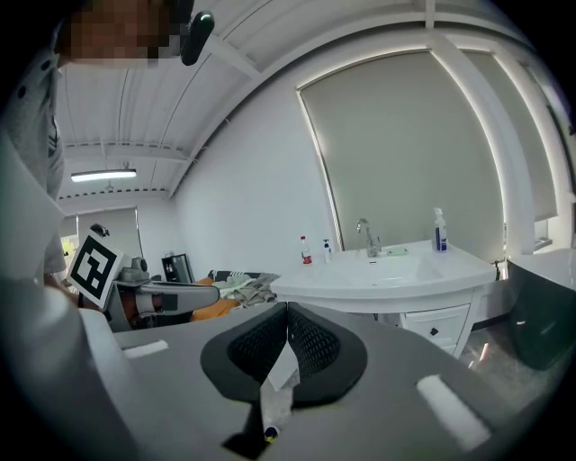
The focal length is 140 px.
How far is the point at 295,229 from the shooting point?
1.14 m

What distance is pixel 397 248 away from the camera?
70.0cm

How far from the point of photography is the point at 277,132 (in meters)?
1.11

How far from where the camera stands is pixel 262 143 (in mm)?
1214

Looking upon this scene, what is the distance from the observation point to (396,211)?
0.84 m

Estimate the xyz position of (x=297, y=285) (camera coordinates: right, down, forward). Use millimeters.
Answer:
(43, 243, 607)

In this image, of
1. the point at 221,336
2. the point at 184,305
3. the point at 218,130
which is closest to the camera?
the point at 221,336

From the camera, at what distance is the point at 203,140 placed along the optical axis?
1643 mm

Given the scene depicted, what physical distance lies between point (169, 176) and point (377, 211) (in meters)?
3.98

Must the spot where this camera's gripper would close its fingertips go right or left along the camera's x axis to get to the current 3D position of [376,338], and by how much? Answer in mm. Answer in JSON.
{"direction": "right", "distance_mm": 50}

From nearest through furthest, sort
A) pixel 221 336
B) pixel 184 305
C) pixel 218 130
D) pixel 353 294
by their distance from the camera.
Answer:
pixel 221 336 < pixel 184 305 < pixel 353 294 < pixel 218 130

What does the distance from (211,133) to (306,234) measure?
1.97m

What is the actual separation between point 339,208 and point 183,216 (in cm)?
330.7

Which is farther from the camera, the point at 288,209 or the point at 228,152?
the point at 228,152

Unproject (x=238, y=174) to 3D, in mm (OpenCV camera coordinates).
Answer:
(-567, -683, 1444)

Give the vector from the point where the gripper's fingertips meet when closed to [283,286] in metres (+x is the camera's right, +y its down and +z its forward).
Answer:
(-0.014, 0.207, 0.532)

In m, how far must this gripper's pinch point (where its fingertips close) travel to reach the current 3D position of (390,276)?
0.56

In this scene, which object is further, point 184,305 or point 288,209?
point 288,209

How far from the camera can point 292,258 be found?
1.20 m

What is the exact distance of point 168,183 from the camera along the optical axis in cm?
271.3

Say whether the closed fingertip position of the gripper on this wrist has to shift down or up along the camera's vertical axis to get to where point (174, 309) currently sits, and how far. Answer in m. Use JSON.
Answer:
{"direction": "down", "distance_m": 0.037}

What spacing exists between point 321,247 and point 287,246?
12.56 inches

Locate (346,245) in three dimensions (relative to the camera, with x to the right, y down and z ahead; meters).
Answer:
(0.490, 0.101, 1.101)

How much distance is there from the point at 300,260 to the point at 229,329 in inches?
44.22

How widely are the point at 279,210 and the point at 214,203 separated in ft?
3.84

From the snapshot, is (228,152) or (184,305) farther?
(228,152)

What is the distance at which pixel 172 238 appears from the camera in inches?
115.53
